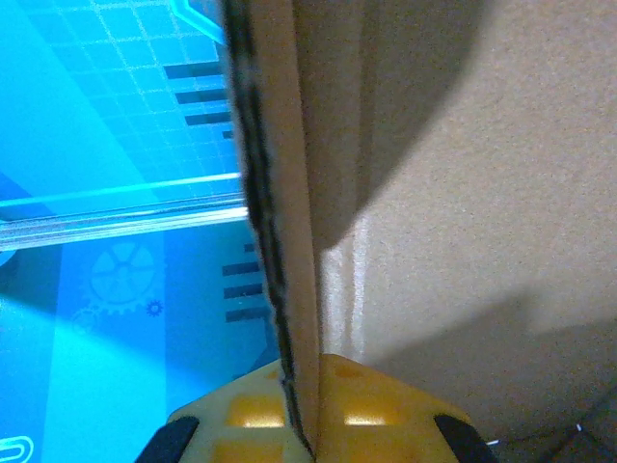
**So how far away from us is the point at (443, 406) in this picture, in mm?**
Roughly 66 millimetres

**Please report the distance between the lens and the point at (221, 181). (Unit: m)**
Roughly 0.682 metres

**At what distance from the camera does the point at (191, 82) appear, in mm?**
Roughly 468 millimetres

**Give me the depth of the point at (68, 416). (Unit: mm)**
Roughly 602 millimetres

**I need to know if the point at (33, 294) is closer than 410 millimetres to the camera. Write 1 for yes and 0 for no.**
0

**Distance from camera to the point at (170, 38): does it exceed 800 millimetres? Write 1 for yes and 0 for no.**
0

